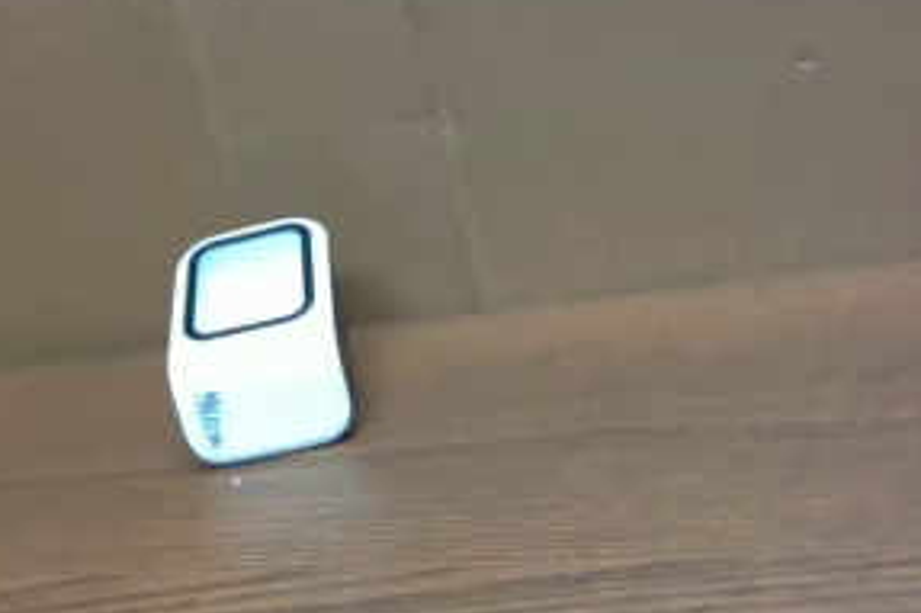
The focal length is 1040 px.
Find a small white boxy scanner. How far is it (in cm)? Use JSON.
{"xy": [255, 357], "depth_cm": 53.1}
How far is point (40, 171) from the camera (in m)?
0.711
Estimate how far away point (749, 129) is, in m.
0.560
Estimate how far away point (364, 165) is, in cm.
63.6
